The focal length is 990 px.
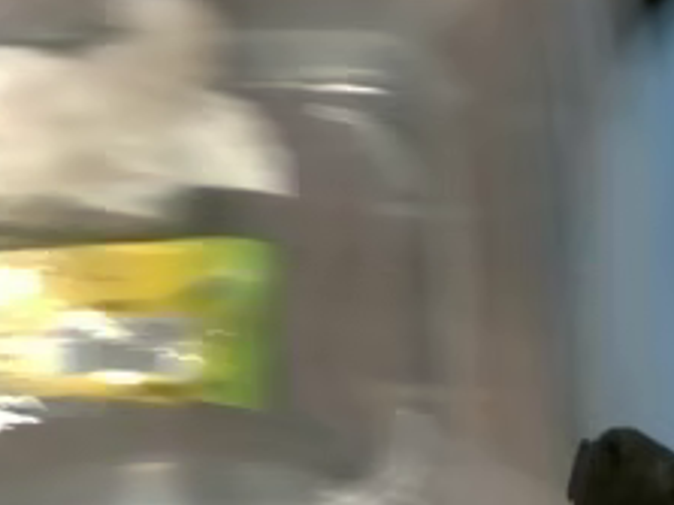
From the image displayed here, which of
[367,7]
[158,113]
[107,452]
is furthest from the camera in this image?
[367,7]

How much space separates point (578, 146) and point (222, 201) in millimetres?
98

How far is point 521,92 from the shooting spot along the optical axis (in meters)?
0.273

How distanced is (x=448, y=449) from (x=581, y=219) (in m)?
0.070

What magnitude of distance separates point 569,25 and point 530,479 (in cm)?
12.1

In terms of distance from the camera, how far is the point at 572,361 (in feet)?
0.878

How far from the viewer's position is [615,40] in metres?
0.277

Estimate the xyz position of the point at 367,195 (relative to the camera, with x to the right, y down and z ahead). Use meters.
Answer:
(0.007, -0.016, 0.266)

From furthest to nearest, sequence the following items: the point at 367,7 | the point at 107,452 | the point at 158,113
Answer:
the point at 367,7
the point at 107,452
the point at 158,113

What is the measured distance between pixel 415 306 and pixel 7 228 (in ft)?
0.352

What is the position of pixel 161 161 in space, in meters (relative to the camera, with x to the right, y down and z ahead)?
(-0.040, -0.021, 0.220)

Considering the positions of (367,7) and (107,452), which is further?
(367,7)

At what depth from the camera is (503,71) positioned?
10.77 inches

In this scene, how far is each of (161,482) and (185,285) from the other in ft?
0.194

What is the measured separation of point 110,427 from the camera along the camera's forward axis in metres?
0.252

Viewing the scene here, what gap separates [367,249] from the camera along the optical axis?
0.265 m

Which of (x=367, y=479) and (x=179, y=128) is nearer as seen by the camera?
(x=179, y=128)

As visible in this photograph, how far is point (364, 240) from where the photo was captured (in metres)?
0.265

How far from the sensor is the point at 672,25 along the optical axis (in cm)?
27.2

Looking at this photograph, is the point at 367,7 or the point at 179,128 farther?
the point at 367,7

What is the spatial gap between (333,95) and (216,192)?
48 millimetres

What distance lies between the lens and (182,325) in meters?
0.225

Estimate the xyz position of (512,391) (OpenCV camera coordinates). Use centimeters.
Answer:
(4.4, 3.5, 26.5)
